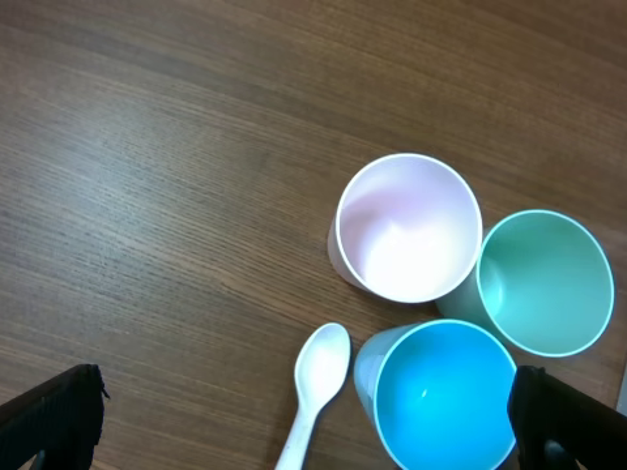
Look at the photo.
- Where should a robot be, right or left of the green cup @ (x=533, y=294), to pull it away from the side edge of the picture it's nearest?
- left
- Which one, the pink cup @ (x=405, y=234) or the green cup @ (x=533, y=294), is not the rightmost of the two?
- the pink cup
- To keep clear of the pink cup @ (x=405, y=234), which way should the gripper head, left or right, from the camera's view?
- left
